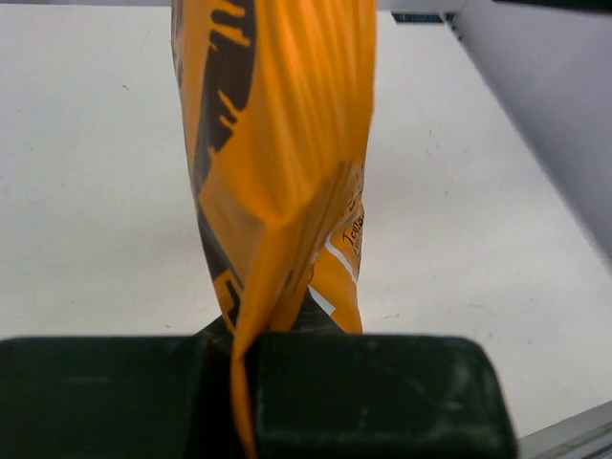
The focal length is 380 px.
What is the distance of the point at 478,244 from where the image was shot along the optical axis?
1.615 ft

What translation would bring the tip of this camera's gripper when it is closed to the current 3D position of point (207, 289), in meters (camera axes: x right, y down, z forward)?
(-0.092, 0.043, 0.247)

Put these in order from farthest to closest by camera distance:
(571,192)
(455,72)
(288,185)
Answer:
1. (455,72)
2. (571,192)
3. (288,185)

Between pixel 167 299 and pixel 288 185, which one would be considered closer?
pixel 288 185

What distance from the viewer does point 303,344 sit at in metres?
0.04

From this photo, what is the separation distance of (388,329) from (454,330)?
0.267 ft

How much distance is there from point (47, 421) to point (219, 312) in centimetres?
37.0

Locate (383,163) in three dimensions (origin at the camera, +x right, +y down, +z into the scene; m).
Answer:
(0.119, -0.096, 0.524)

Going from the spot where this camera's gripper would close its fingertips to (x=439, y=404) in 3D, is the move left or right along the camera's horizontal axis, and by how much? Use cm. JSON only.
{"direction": "right", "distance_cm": 1.7}

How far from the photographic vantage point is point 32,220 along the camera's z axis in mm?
393

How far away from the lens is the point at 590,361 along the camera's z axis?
44.5cm

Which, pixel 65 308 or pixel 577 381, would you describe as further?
pixel 577 381

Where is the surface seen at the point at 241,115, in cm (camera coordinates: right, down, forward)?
(-1.0, -2.1, 6.8)

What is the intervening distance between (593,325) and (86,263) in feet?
1.98

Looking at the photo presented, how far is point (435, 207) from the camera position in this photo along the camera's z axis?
507mm

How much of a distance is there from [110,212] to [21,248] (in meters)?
0.09

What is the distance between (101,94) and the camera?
485 millimetres

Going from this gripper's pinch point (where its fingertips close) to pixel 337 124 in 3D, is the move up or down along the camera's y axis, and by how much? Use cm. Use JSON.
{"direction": "up", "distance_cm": 3.6}

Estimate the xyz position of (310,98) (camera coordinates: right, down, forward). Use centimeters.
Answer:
(0.2, -2.3, 6.5)

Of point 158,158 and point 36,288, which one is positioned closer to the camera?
point 36,288

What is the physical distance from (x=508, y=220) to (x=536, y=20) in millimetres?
357

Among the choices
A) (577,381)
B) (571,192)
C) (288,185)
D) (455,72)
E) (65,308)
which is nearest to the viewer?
(288,185)

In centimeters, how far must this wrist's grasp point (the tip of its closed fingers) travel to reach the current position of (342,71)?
9.5

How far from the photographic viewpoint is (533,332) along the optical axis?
44.8 centimetres

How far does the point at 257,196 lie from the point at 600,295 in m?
0.59

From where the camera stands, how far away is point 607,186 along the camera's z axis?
55.1 centimetres

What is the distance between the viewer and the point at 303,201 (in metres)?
0.07
